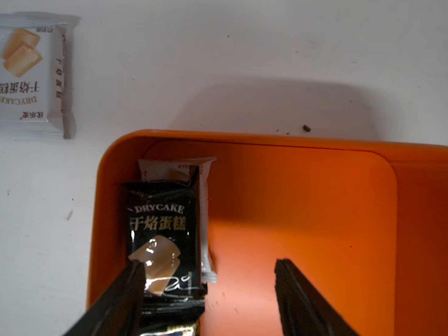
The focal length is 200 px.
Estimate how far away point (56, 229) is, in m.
0.152
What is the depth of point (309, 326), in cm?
6.5
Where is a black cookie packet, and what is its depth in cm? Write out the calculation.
Position in the image: (162, 203)
Opposite edges: (161, 181), (167, 297)
Span in the image = √((167 − 161)² + (297 − 181)²) = 116 px
Real span ≈ 6.4 cm
Depth = focal length × real span ÷ span in the image = 200 × 6.4 ÷ 116 = 11.0 cm
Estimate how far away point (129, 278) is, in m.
0.080
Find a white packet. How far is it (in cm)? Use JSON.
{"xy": [31, 38], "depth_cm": 14.4}
